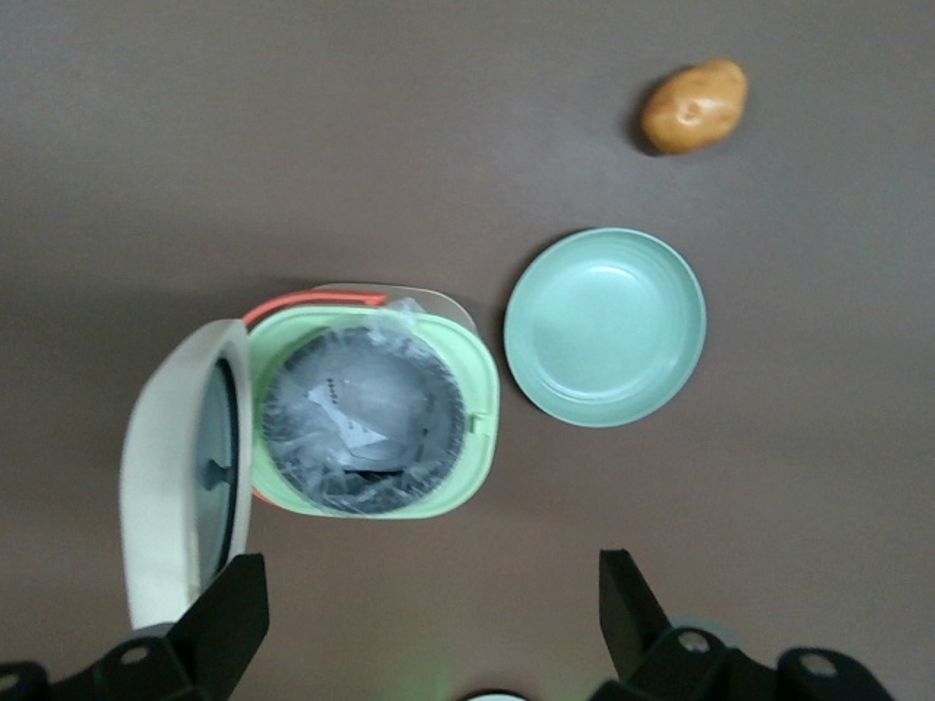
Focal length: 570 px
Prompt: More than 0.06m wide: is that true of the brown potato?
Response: Yes

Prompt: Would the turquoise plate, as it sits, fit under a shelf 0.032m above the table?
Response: Yes

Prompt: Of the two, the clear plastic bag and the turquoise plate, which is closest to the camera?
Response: Checking the clear plastic bag against the turquoise plate, the one with less depth is the clear plastic bag.

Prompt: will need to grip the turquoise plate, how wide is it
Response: Measured across, the turquoise plate comes to 0.197m.

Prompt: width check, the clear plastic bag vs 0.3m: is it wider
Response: No

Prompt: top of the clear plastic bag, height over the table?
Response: Measured up from the table, the highest point of the clear plastic bag is at 0.187m.

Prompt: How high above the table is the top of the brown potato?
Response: Measured up from the table, the highest point of the brown potato is at 0.054m.

